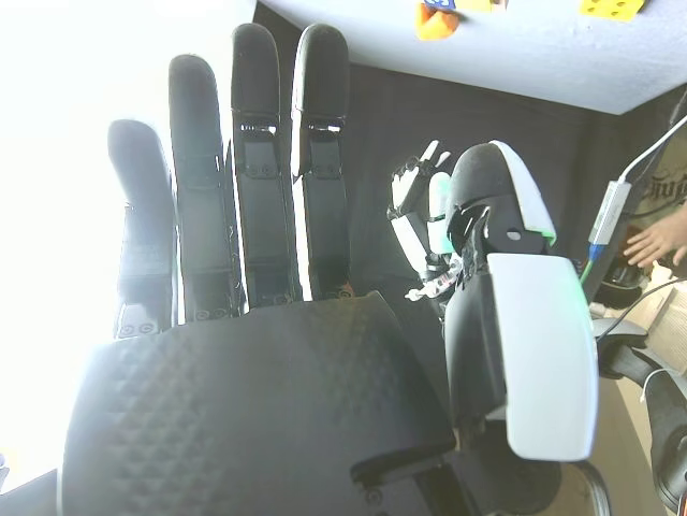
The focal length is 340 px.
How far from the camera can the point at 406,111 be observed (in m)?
0.78

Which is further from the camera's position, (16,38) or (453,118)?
(453,118)

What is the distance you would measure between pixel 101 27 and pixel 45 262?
299mm

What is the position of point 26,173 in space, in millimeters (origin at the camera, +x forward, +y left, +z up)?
(391, 387, 113)

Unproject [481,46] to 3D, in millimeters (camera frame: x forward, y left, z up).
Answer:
(427, -173, 285)

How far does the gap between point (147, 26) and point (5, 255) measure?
0.34m

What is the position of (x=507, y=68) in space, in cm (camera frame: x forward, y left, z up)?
(47.7, -23.0, 28.7)

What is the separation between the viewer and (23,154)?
0.39 m

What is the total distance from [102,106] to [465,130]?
0.69m

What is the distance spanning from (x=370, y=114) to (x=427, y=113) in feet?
0.43

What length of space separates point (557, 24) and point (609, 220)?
0.855ft

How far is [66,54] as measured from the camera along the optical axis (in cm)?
38.1

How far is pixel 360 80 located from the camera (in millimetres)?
780

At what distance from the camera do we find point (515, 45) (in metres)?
0.40

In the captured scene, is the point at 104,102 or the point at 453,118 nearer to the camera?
the point at 104,102

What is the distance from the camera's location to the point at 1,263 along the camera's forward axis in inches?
15.44

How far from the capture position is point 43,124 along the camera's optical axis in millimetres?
388

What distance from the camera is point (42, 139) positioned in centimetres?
39.1

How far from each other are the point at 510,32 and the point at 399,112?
0.43 m

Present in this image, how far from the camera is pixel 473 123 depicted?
768 mm
